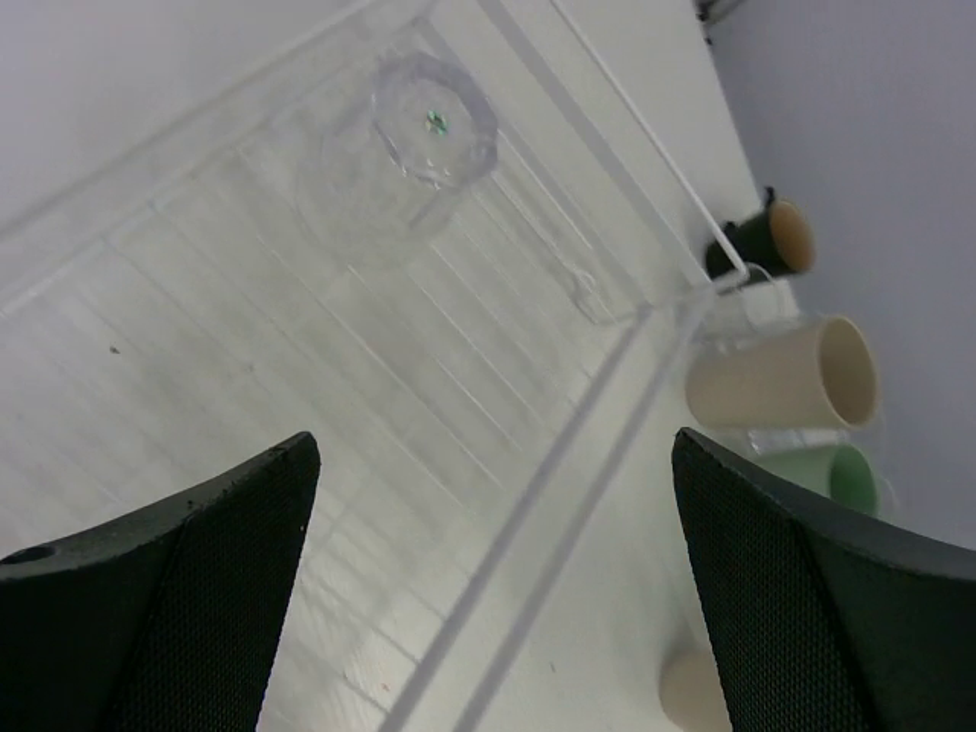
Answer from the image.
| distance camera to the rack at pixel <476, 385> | 414 millimeters |
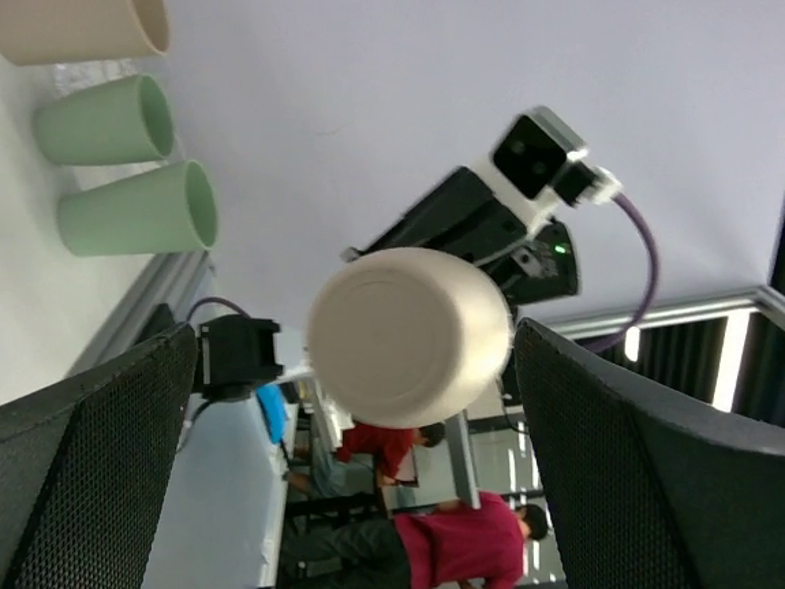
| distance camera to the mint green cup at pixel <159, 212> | 470 millimeters |
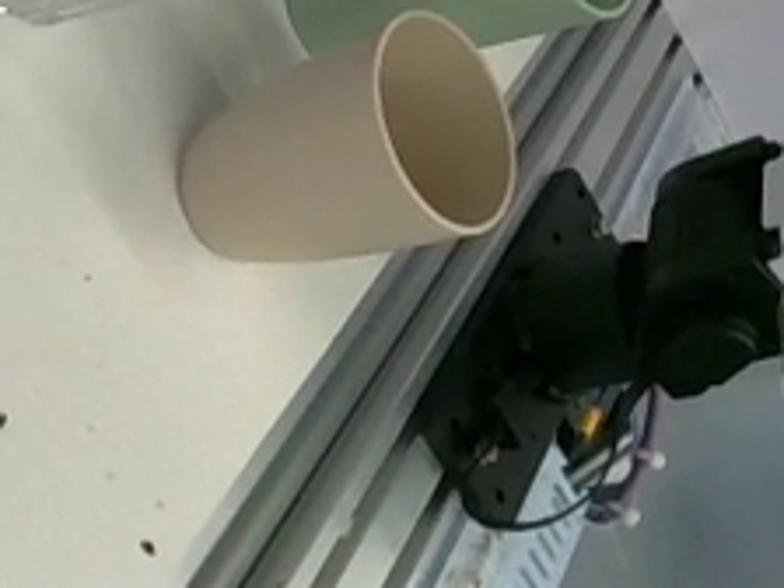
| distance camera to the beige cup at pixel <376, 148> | 432 millimeters |
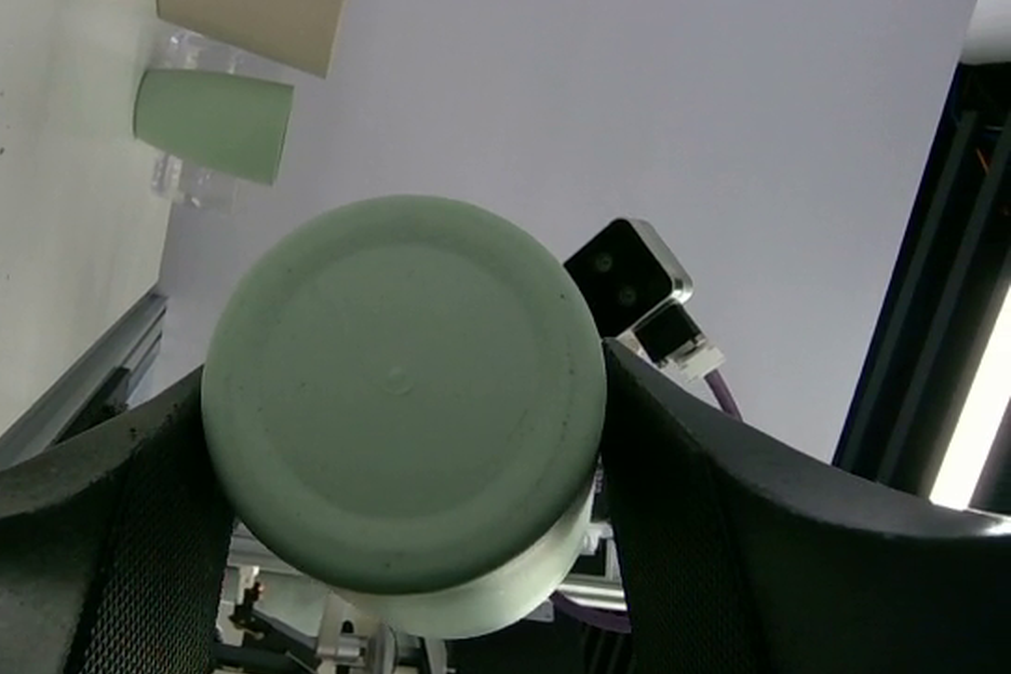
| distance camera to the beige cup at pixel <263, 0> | 510 millimeters |
